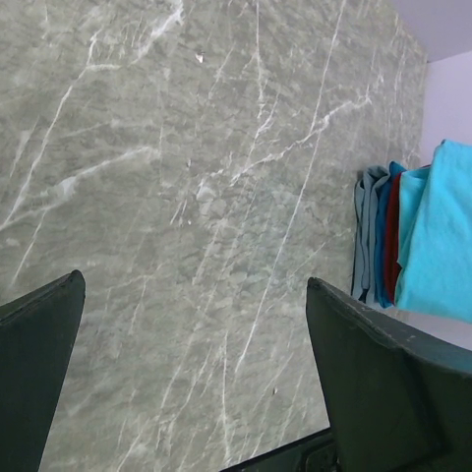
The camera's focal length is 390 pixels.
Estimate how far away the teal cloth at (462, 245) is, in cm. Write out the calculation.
Physical size ≈ 21.4 cm
Opposite edges: (459, 319), (468, 146)
Apparent size = sqrt((468 - 459)^2 + (319 - 146)^2) = 173 px
Depth = focal length * physical size / apparent size = 390 * 21.4 / 173 = 48.2 cm
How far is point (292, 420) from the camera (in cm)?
49.5
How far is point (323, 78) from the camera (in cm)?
52.0
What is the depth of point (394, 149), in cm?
69.0
